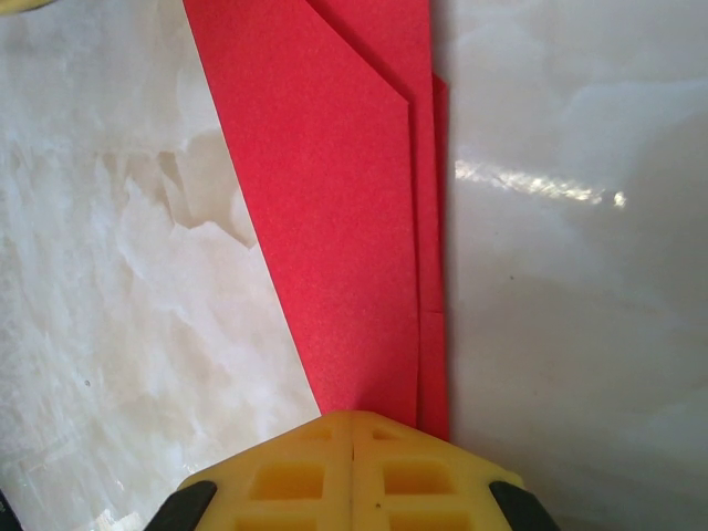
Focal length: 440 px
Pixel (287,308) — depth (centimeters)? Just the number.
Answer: 9.8
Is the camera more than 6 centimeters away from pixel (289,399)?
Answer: yes
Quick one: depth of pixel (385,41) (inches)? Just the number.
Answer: 2.8
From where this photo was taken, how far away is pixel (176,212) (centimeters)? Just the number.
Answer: 12.3
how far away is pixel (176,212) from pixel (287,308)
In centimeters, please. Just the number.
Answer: 5.0
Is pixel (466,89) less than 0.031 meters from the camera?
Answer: no
